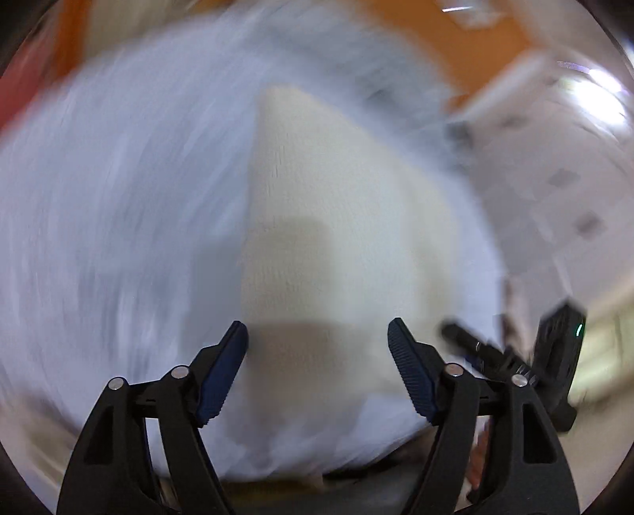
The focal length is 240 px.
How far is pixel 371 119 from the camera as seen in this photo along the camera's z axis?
0.859 m

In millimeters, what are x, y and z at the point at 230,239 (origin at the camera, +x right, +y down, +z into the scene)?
(-107, -22, 289)

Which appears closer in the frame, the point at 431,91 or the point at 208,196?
the point at 208,196

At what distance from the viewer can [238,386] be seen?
0.216m

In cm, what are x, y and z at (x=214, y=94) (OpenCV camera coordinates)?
(-21.9, -35.1, 40.4)

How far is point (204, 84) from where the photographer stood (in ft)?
1.319

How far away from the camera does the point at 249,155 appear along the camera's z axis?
1.232ft

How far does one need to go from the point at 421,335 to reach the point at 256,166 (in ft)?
1.348

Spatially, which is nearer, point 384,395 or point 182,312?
point 182,312

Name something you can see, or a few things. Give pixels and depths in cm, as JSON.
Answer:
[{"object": "pale-blue bed", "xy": [118, 197], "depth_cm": 21.8}]

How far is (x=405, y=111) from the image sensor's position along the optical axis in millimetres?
988

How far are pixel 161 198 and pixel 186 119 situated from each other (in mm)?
188

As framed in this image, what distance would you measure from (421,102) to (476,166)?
100.0 cm

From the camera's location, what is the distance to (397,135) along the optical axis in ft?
3.145

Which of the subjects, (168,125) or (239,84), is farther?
(239,84)

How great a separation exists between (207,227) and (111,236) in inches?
4.86

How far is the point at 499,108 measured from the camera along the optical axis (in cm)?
160.1

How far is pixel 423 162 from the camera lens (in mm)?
991
